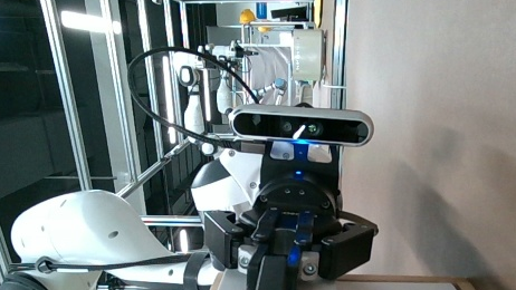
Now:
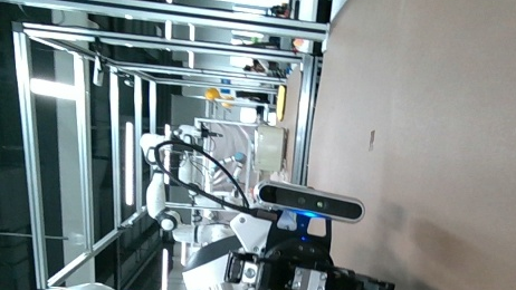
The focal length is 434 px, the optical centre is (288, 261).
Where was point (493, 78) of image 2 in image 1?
out of view
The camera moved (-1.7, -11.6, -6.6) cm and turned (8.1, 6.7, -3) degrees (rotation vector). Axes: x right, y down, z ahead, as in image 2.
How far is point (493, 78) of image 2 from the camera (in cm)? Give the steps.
Match in image 1: out of view, so can't triangulate
Depth ~ 32.1 cm
